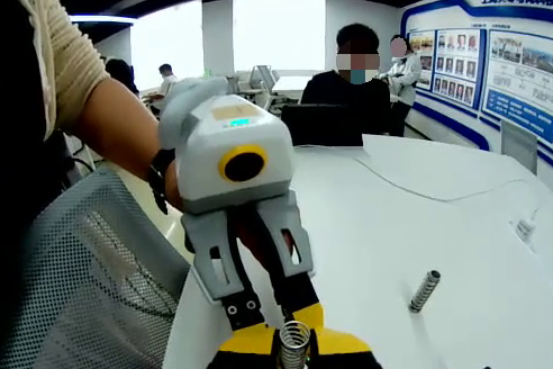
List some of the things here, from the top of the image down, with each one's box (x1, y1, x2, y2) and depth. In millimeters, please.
blue white wall poster: [432, 29, 481, 107], 2039 mm
blue white wall poster: [409, 30, 435, 90], 2676 mm
gray mesh chair: [254, 65, 292, 115], 2024 mm
gray mesh chair: [248, 65, 271, 89], 3720 mm
gray mesh chair: [226, 75, 241, 94], 3769 mm
black laptop: [281, 104, 363, 146], 557 mm

